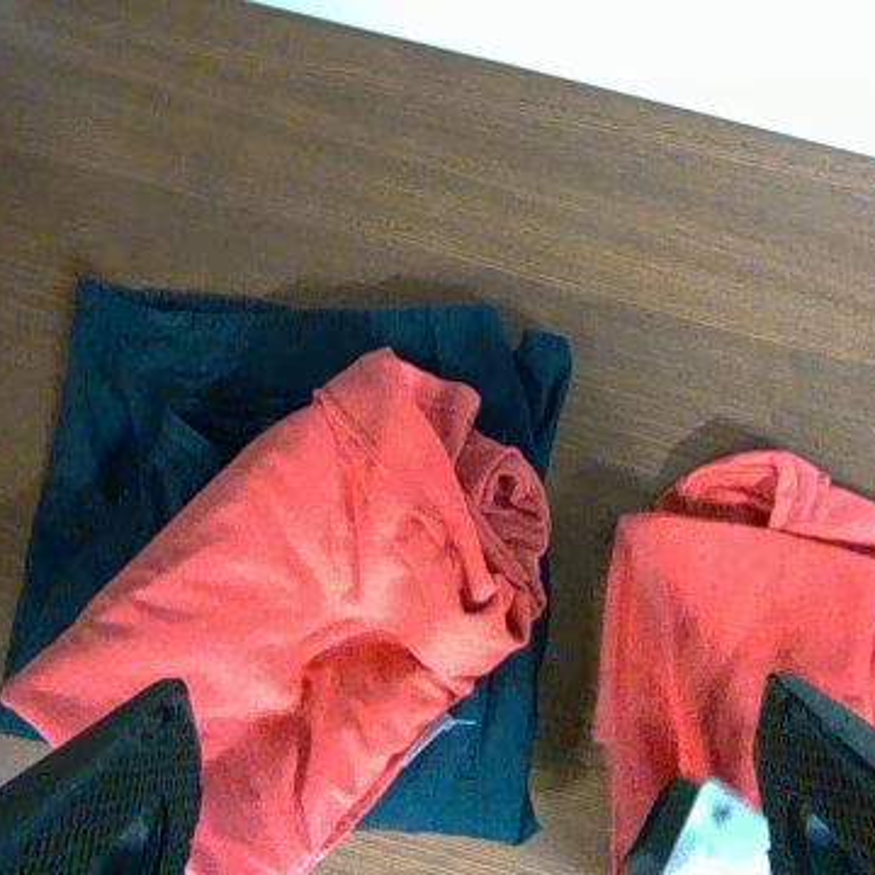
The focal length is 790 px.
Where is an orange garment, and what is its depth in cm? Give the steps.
Position in the image: (331, 594)
Edges: (193, 501), (422, 732)
Size in the image = sqrt((422 - 193)**2 + (732 - 501)**2) = 325 px
True size ~ 15.7 cm
Distance from the camera = focal length * true size / size in the image = 790 * 15.7 / 325 = 38.2 cm
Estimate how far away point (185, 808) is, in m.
0.093
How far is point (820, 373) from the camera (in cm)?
49.5
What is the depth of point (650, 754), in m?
0.417
